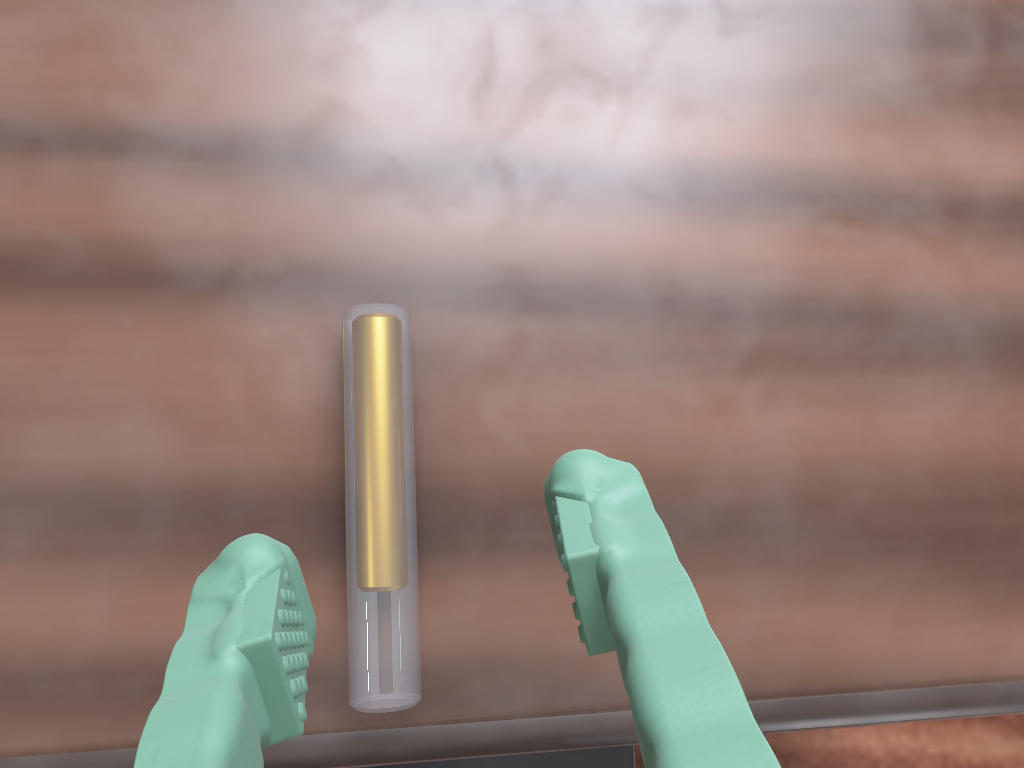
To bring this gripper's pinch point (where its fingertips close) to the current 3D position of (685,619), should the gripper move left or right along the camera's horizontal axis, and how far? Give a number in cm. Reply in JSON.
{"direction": "right", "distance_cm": 3.8}

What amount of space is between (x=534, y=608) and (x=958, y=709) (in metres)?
0.124

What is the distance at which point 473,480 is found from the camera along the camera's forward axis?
0.234 m

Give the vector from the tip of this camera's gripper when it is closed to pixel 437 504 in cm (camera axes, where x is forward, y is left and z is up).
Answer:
(6.3, 0.4, 0.1)

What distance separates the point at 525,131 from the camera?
0.251 meters

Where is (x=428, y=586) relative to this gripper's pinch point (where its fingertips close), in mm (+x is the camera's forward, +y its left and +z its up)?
(59, 6, -20)

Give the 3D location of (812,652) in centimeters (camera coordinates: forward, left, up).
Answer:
(23.9, -8.3, -7.4)

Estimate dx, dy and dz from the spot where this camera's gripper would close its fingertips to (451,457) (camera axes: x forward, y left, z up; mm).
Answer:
(65, 0, 14)

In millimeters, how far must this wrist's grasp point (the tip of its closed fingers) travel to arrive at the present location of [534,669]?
76

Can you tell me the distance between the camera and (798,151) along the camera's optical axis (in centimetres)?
26.1

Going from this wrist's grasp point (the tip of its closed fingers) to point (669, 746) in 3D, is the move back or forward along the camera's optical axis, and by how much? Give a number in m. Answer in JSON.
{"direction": "back", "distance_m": 0.080}

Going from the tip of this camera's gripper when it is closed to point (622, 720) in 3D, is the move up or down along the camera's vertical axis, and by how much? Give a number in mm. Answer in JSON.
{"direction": "down", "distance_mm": 56}

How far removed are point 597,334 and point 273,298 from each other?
0.090m

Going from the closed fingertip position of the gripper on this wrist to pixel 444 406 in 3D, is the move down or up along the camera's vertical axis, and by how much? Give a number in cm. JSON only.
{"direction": "up", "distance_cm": 2.7}

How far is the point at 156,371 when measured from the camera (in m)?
0.229

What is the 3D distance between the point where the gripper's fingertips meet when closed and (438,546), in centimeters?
6.2

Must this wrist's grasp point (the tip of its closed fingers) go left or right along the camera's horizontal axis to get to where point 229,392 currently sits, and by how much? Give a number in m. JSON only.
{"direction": "left", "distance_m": 0.059}

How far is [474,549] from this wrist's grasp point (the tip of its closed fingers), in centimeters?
6.3

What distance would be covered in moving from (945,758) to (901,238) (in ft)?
3.046

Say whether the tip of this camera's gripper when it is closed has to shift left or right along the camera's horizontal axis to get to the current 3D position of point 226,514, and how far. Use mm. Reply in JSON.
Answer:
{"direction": "left", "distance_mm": 58}
